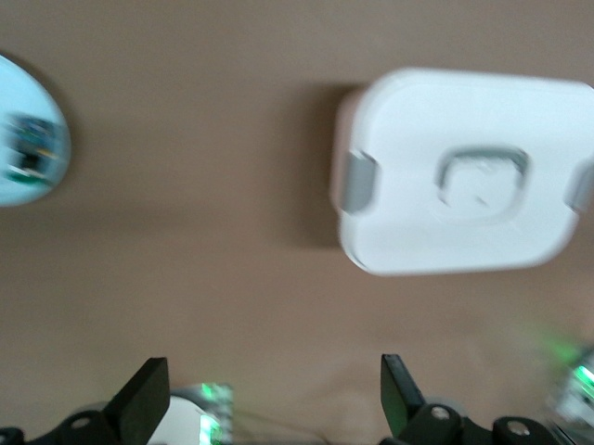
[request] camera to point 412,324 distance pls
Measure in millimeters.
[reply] Approx. 709 mm
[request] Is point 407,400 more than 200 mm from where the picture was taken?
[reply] No
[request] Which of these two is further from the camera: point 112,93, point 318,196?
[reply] Point 318,196
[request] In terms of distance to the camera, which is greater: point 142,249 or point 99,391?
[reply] Point 99,391
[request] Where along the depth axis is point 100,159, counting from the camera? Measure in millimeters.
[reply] Approx. 471 mm
